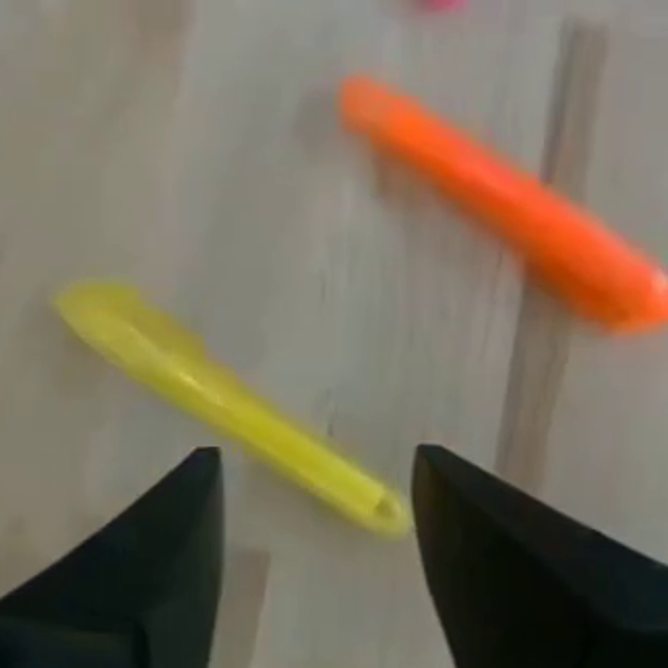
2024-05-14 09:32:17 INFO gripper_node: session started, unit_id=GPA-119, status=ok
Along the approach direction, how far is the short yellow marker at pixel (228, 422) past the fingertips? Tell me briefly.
Something like 31 millimeters.
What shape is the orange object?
It is long and narrow, like a stick.
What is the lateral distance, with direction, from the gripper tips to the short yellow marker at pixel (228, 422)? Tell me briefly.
19 millimeters to the left, approximately.
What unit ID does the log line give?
GPA-119
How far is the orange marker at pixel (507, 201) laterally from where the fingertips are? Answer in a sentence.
It comes to 40 millimeters to the right.
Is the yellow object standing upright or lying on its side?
The yellow object is lying on its side.
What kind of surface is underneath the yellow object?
The yellow object is on a wood-look surface.
